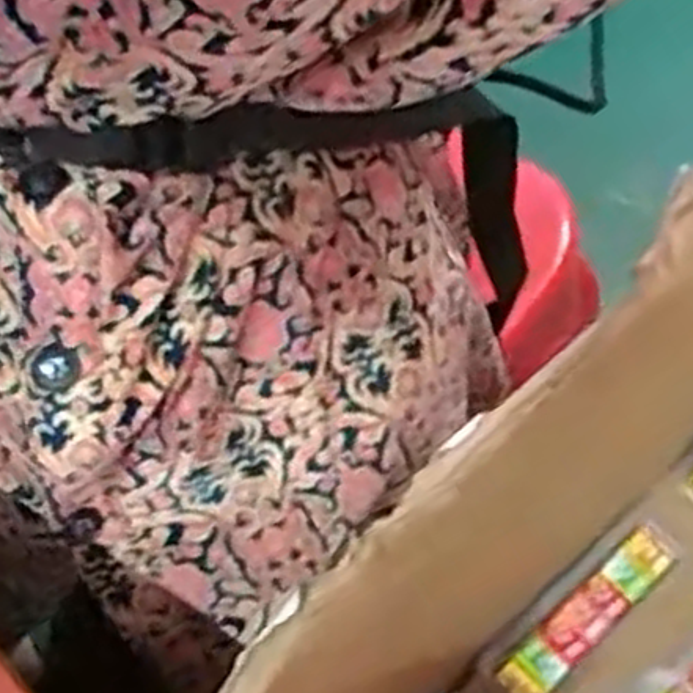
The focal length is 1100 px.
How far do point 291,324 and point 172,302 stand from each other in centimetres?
4.2

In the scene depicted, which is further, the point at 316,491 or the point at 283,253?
the point at 316,491

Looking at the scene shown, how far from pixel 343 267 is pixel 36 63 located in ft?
0.439

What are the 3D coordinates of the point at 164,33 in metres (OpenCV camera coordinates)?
(-0.041, -0.070, 0.254)

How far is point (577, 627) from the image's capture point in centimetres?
60.9

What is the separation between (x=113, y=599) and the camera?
1.304ft

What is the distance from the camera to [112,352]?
0.347m

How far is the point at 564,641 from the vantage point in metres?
0.605

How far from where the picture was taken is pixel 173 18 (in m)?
0.249

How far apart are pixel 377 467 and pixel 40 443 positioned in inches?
4.81

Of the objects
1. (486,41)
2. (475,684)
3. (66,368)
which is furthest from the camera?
(475,684)

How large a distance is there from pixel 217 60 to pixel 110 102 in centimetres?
3.6

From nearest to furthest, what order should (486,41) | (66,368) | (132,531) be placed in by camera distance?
(486,41), (66,368), (132,531)

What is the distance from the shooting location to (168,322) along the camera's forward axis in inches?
13.82

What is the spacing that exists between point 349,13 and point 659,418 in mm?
466

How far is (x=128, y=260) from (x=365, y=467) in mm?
122

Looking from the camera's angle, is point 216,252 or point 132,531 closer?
point 216,252

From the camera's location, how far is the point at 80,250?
1.071 feet

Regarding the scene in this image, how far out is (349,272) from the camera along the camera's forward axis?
1.226 ft

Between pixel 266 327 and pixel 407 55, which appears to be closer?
pixel 407 55

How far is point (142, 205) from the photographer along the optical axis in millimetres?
339

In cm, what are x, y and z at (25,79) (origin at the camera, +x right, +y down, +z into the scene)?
(-7.9, -6.5, 27.2)

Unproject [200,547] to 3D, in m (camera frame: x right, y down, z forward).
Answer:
(-0.055, 0.075, 0.404)
